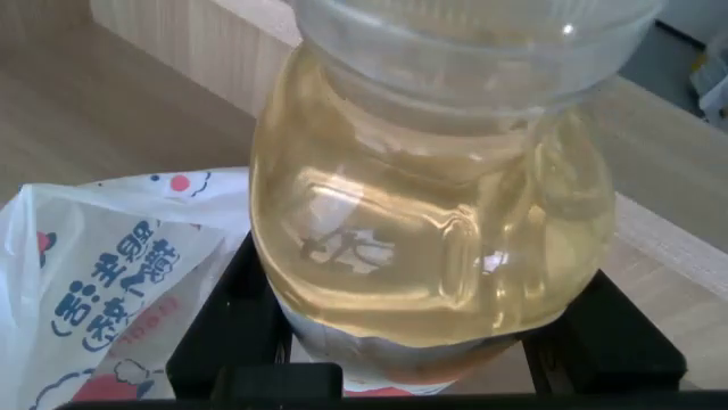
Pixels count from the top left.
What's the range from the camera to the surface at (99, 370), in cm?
In camera coordinates, the surface at (99, 370) has a depth of 30.1 cm.
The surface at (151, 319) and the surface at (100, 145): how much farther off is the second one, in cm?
The extra depth of the surface at (100, 145) over the surface at (151, 319) is 10.8 cm.
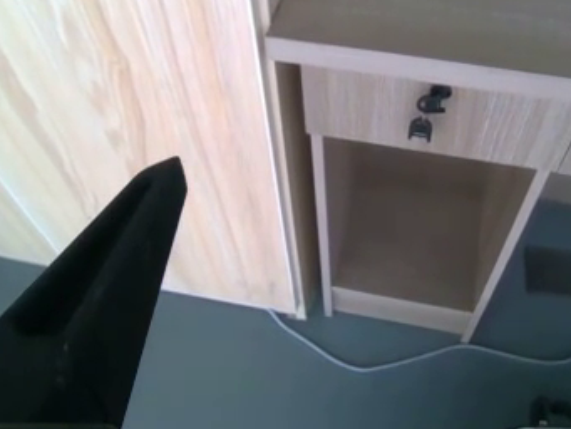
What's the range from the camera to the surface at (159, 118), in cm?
In camera coordinates, the surface at (159, 118) has a depth of 67.5 cm.
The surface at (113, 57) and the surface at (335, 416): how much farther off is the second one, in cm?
The extra depth of the surface at (335, 416) over the surface at (113, 57) is 39.7 cm.
